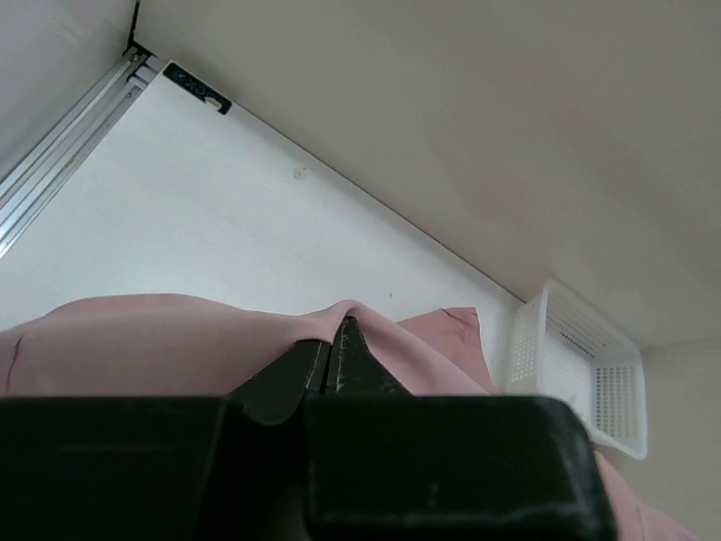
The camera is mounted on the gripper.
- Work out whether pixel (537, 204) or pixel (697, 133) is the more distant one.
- pixel (537, 204)
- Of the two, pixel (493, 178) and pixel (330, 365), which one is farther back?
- pixel (493, 178)
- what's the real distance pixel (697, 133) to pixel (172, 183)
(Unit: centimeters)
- 71.0 cm
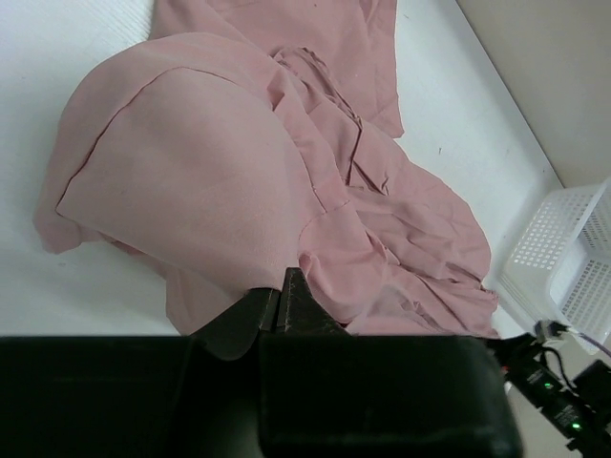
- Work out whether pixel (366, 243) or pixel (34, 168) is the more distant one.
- pixel (366, 243)
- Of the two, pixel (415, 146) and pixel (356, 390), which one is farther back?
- pixel (415, 146)
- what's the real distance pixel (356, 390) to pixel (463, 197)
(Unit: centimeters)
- 66.4 cm
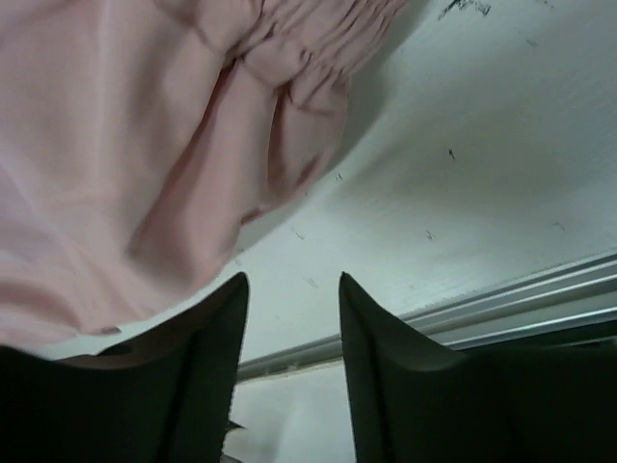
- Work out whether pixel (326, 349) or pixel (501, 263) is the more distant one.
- pixel (326, 349)
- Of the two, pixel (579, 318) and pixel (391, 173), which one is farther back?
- pixel (579, 318)
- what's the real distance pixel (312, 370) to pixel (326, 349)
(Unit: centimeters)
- 4.6 cm
